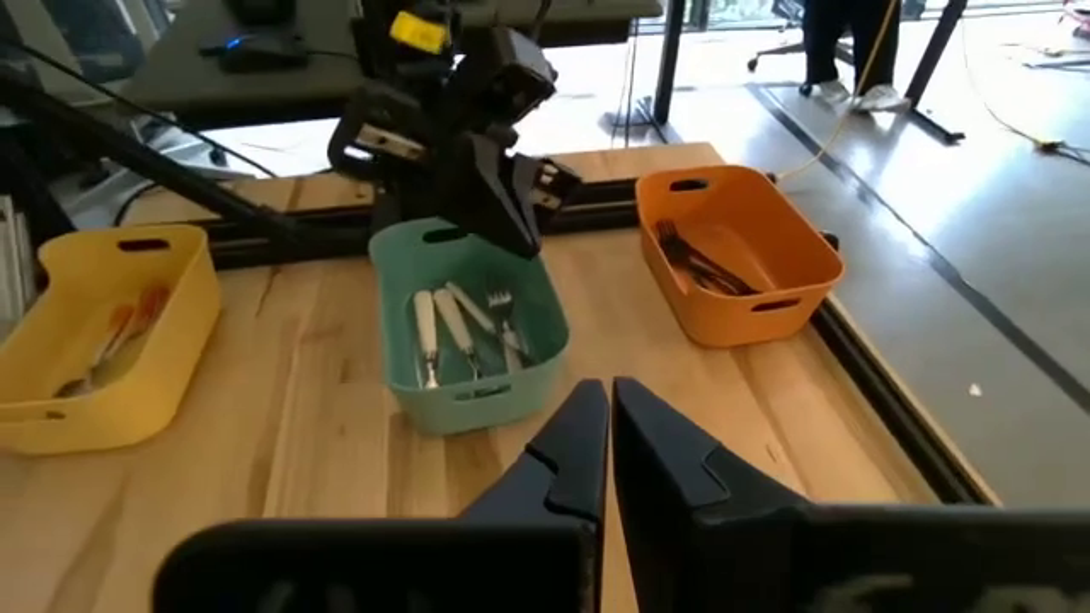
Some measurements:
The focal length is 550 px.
Which direction, right or left, gets the orange bin @ (770, 298) over to the yellow bin @ (125, 378)?
A) left
B) right
A
Is the orange bin @ (770, 298) broader than 3 inches?
A) Yes
B) No
A
Which side is the green bin @ (464, 404) on compared to the orange bin @ (770, 298) in the image, right or left?
A) left
B) right
A
Regarding the picture, is the orange bin @ (770, 298) down or up from the green bin @ (464, 404)?
A) up
B) down
A
